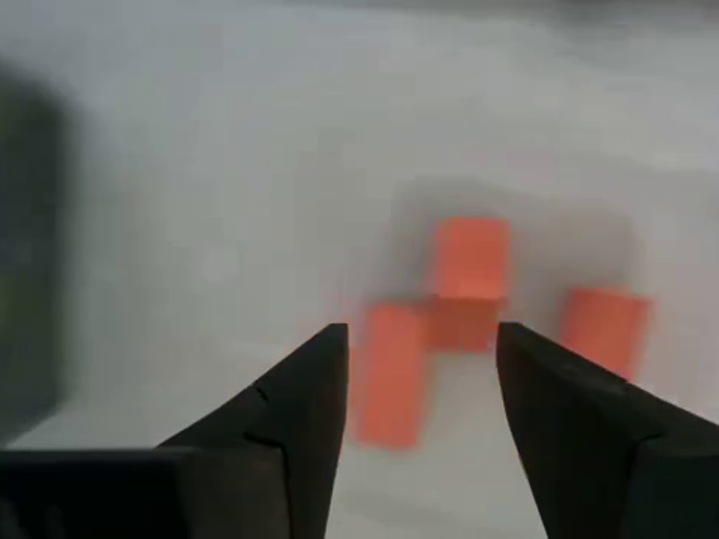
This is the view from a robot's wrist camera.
Please determine how far apart pixel [93, 416] and pixel [56, 35] are. Use centimetres. Answer: The distance from pixel [93, 416] to pixel [56, 35] is 19.4 cm.
Please determine how far apart pixel [405, 276] and pixel [698, 394] are. Use centimetres. Answer: The distance from pixel [405, 276] to pixel [698, 394] is 13.2 cm.
Please determine how far apart pixel [435, 461] and pixel [297, 508] are. Use centimetres. Answer: The distance from pixel [435, 461] to pixel [297, 508] is 17.3 cm.
Next: depth of pixel [56, 35] minus depth of pixel [698, 394]. Use centimetres. Answer: The depth offset of pixel [56, 35] relative to pixel [698, 394] is 5.4 cm.
distance from camera to pixel [405, 276] (centimetres)? Answer: The scene depth at pixel [405, 276] is 21.7 cm.
camera to pixel [297, 508] distance pls
Use centimetres. Answer: The estimated depth of pixel [297, 508] from the camera is 6.5 cm.
distance from camera to pixel [435, 461] (centimetres)? Answer: Pixel [435, 461] sits 22.3 cm from the camera.
From the camera, how far is pixel [93, 416] (centimetres)? Answer: In this image, the depth of pixel [93, 416] is roughly 26.6 cm.
